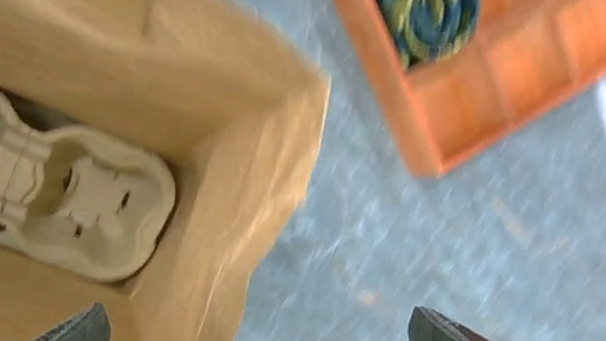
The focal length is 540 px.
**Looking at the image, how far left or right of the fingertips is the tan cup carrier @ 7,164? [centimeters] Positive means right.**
-17.1

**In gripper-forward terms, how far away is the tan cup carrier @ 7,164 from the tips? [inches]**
7.8

